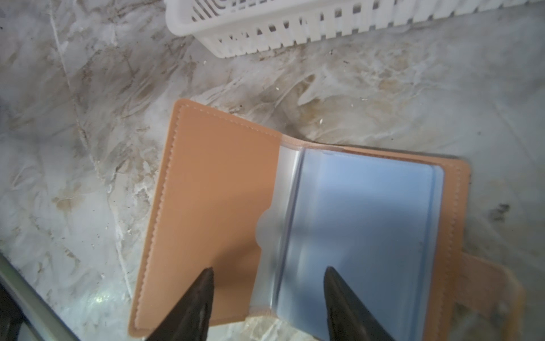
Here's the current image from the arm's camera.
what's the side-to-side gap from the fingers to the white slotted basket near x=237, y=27 Left: 2.0 centimetres.
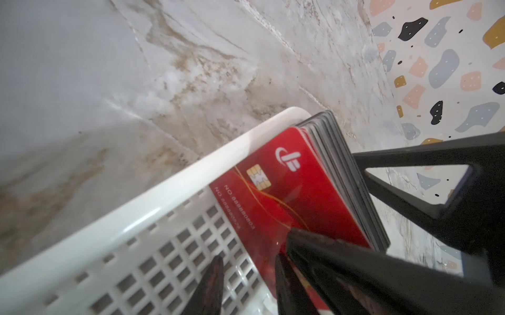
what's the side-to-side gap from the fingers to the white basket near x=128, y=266 Left: 5.1 centimetres.
